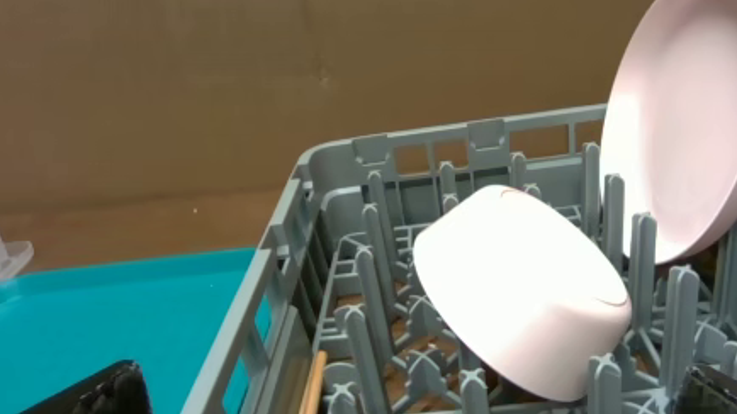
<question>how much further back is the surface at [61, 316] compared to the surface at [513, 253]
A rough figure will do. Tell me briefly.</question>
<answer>Roughly 23 cm farther from the camera.</answer>
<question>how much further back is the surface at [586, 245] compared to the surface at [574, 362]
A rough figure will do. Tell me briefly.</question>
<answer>Roughly 5 cm farther from the camera.</answer>
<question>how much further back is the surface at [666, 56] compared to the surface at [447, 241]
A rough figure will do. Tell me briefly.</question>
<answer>Roughly 10 cm farther from the camera.</answer>
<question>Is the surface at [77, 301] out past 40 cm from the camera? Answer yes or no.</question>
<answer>yes</answer>
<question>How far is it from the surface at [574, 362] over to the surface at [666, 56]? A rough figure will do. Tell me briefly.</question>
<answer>Somewhere around 25 cm.</answer>
